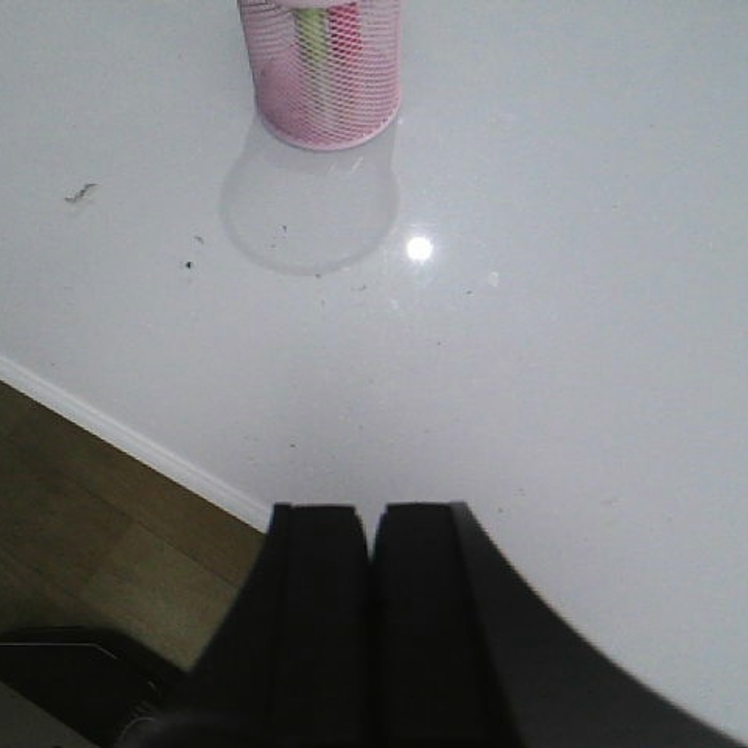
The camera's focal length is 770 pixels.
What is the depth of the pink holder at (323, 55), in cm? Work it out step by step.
Actual size ~ 7.3 cm
Edges: (253, 74), (398, 74)
Size in pixels = 398 - 253 = 145 px
Distance from the camera = focal length * actual size / size in pixels = 770 * 7.3 / 145 = 38.8 cm
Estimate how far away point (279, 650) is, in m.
0.083
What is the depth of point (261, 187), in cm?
40.4
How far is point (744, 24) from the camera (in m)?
0.449
